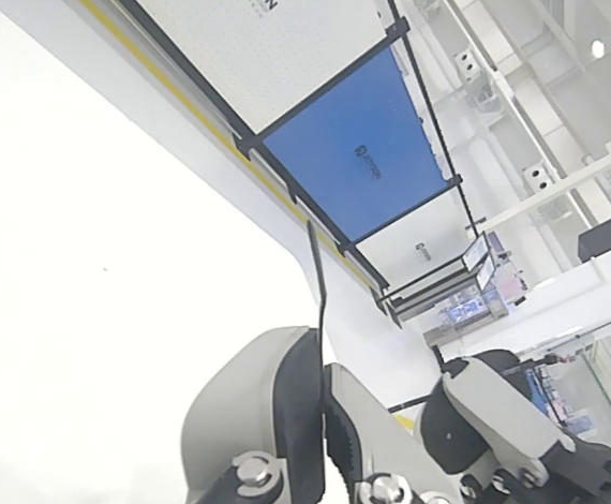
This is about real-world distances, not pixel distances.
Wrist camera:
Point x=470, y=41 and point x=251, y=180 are 16.3 feet apart.
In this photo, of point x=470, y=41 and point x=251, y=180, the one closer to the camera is point x=251, y=180.
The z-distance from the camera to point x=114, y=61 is 6.6 feet.
